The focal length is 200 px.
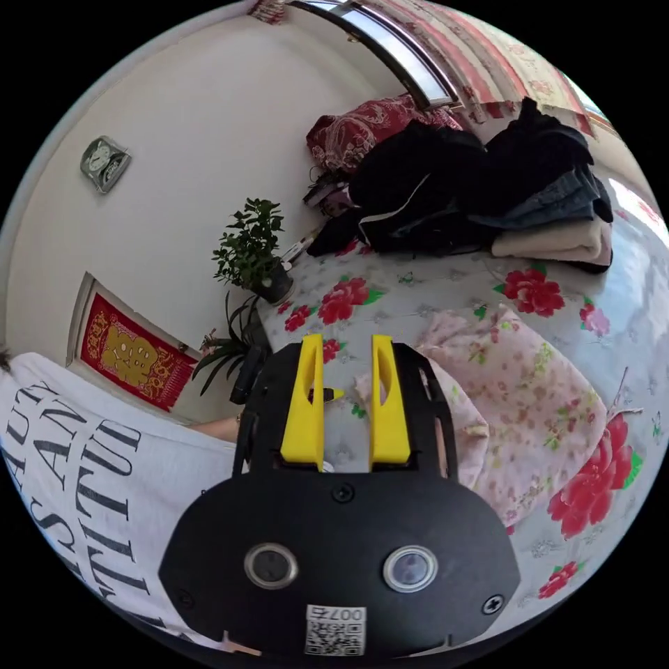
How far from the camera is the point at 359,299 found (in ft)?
2.501

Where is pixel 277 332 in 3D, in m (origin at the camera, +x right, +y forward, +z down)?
(-0.292, 1.020, -0.048)

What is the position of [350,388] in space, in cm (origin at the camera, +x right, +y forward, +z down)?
(5.1, 55.7, 13.7)

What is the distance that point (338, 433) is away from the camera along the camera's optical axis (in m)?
0.494

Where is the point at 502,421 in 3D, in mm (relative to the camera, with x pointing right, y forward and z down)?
(332, 281, 158)

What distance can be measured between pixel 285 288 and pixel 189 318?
1004 mm

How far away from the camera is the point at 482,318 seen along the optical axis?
419mm

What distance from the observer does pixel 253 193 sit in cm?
121.0

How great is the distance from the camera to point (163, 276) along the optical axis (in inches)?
46.64

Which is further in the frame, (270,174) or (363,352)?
(270,174)

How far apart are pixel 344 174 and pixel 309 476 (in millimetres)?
1585

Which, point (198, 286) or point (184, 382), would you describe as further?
point (184, 382)

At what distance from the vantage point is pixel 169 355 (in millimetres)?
1589

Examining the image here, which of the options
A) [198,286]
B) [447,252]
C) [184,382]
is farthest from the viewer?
[184,382]

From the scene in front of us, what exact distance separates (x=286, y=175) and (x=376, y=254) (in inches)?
45.35

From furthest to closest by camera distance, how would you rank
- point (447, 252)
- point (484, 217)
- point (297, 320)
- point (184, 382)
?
1. point (184, 382)
2. point (297, 320)
3. point (447, 252)
4. point (484, 217)

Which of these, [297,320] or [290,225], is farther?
[290,225]

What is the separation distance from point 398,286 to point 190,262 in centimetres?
153.6

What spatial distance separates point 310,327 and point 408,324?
17.21 inches

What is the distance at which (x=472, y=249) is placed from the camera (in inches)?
21.27

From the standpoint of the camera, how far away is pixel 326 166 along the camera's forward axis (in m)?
1.154

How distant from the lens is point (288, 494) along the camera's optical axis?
0.044m

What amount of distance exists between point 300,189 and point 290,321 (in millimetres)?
1201
